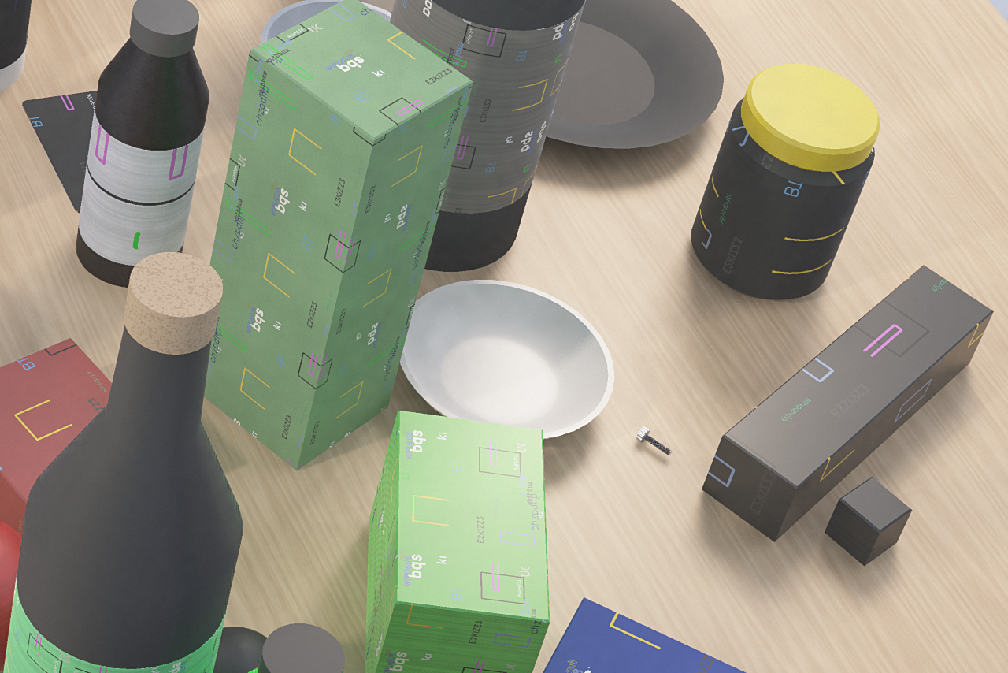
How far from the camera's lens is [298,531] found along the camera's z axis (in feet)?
3.946

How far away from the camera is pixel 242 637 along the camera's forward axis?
1099 millimetres

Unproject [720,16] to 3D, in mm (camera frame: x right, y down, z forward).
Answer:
(125, -185, 1551)

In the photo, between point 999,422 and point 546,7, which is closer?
point 546,7

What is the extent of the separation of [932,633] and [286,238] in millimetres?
352

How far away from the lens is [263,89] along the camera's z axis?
44.15 inches

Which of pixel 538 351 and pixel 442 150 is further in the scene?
pixel 538 351

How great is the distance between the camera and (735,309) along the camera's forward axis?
4.501 ft

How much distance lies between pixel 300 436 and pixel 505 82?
195mm

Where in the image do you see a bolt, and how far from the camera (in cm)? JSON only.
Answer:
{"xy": [646, 436], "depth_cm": 128.6}

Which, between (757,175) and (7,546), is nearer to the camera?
(7,546)

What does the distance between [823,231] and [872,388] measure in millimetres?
97

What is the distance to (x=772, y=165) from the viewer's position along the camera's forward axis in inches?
52.02

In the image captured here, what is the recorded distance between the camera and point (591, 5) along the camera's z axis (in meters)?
1.516

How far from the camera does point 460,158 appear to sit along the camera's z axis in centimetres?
129.3

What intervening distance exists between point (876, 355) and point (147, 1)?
391 millimetres

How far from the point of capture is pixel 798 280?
4.488 feet

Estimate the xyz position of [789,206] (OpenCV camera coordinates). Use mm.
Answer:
(141, -64, 1331)
